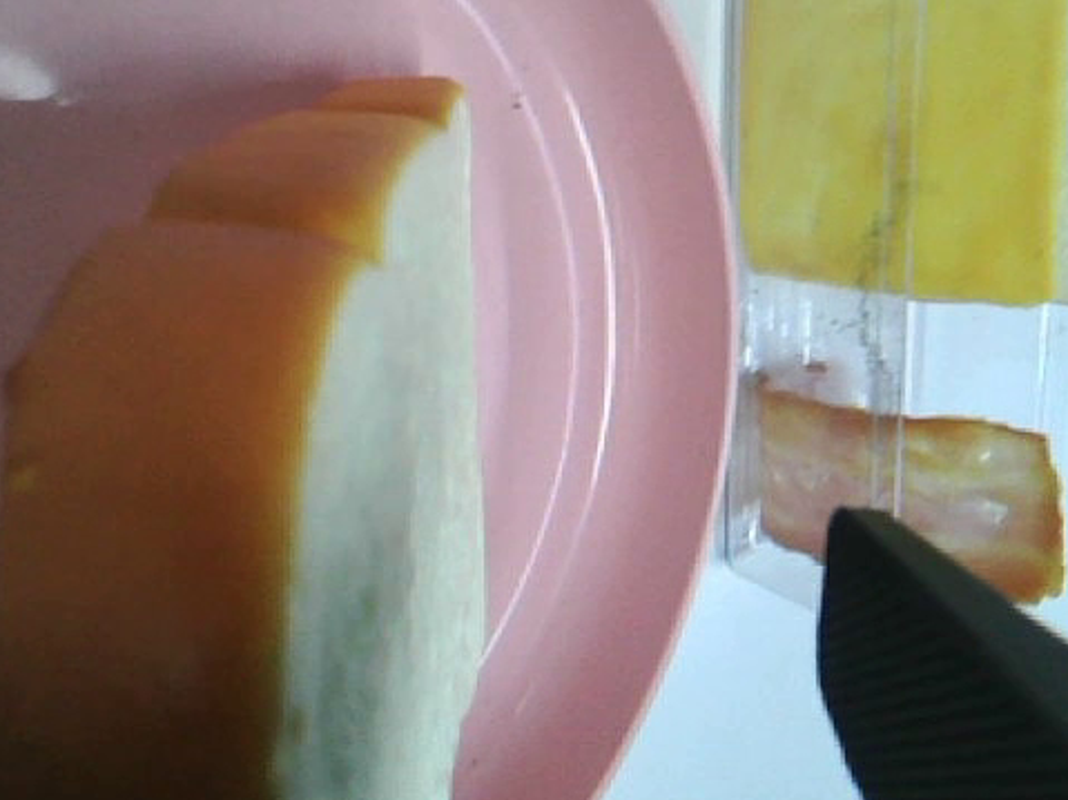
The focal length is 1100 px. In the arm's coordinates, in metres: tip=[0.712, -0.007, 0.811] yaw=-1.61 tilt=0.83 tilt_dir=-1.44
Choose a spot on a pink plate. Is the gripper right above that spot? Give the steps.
Pink plate: pixel (59, 1)
Going straight down, the gripper lands at: (160, 426)
Offset right in the picture ≈ -0.010 m
Offset up in the picture ≈ 0.062 m
Picture right, in the arm's axes = (cos(yaw), sin(yaw)) = (cos(-1.61), sin(-1.61)) = (-0.039, -0.999)
Picture up, in the arm's axes = (-sin(yaw), cos(yaw)) = (0.999, -0.039)
Move = offset right × picture right + offset up × picture up = -0.010 × (-0.039, -0.999) + 0.062 × (0.999, -0.039) = (0.062, 0.008) m
New position = tip + move = (0.712, -0.007) + (0.062, 0.008) = (0.774, 0.001) m
Length of the move = √(0.062² + 0.008²) = 0.063 m
Lined up (within 0.02 m)? 0.063 ≥ 0.02, so no
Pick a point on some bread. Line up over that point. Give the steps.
Bread: pixel (237, 609)
Going straight down, the gripper lands at: (160, 426)
Offset right in the picture ≈ -0.051 m (as if seen from straight overhead; perspective puts the point's pixel right of the landing spot)
Offset up in the picture ≈ 0.028 m (as if seen from straight overhead; perspective puts the point's pixel below the landing spot)
Picture right, in the arm's axes = (cos(yaw), sin(yaw)) = (cos(-1.61), sin(-1.61)) = (-0.039, -0.999)
Picture up, in the arm's axes = (-sin(yaw), cos(yaw)) = (0.999, -0.039)
Move = offset right × picture right + offset up × picture up = -0.051 × (-0.039, -0.999) + 0.028 × (0.999, -0.039) = (0.030, 0.050) m
New position = tip + move = (0.712, -0.007) + (0.030, 0.050) = (0.742, 0.043) m
Length of the move = √(0.030² + 0.050²) = 0.058 m
Already lined up (within 0.02 m)? 0.058 ≥ 0.02, so no
